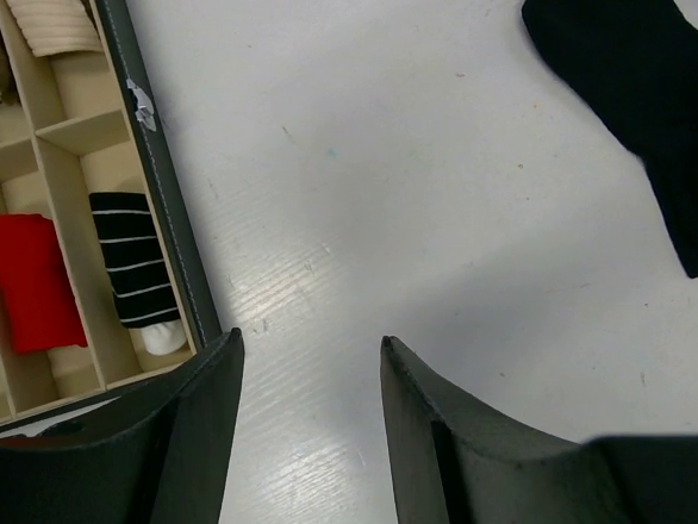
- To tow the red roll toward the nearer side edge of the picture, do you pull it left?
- Yes
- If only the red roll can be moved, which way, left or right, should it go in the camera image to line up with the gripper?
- Right
